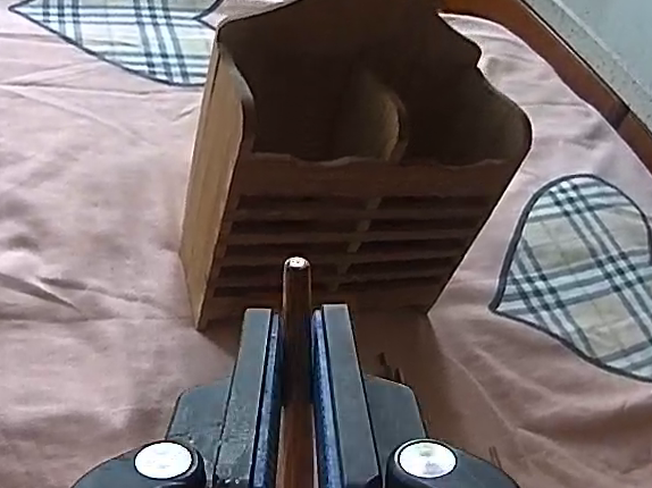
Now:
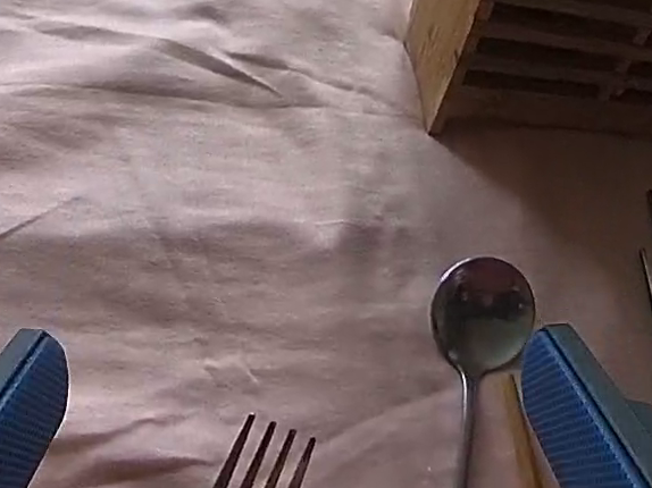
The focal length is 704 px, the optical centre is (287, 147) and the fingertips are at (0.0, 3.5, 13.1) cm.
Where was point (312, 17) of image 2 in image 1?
[105, 240]
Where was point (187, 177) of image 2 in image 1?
[17, 383]
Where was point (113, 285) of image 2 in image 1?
out of view
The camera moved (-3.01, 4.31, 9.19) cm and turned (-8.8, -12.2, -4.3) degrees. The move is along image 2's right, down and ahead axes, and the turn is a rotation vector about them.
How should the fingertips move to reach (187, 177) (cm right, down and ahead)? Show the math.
In image 1: (17, 383)
Lens distortion: too large to triangulate
Depth by eye ≈ 23.2 cm
Right of the camera = (x - centre x) × depth / focal length = (187 - 287) × 23.2 / 704 = -3.3 cm
Down from the camera = (y - centre y) × depth / focal length = (177 - 147) × 23.2 / 704 = 1.0 cm
From the fingertips = (right, down, depth) - fingertips = (-3.3, 1.0, 23.2) - (0.0, 3.5, 13.1) = (-3.3, -2.5, 10.1) cm
Between the fingers? no
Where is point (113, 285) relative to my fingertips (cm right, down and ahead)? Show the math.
In image 1: out of view, so can't triangulate
Depth by eye ≈ 20.0 cm
Right of the camera ≈ -5.1 cm
Down from the camera ≈ 4.1 cm
From the fingertips = (right, down, depth) - fingertips = (-5.1, 4.1, 20.0) - (0.0, 3.5, 13.1) = (-5.1, 0.6, 6.9) cm
Between the fingers? no
